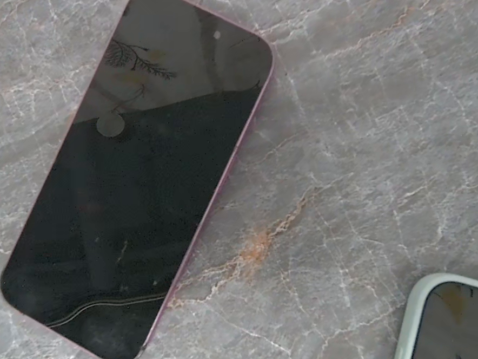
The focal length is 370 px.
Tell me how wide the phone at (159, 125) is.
approximately 7.0 centimeters
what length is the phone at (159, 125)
approximately 14.6 centimeters
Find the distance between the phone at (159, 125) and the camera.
approximately 15.9 centimeters
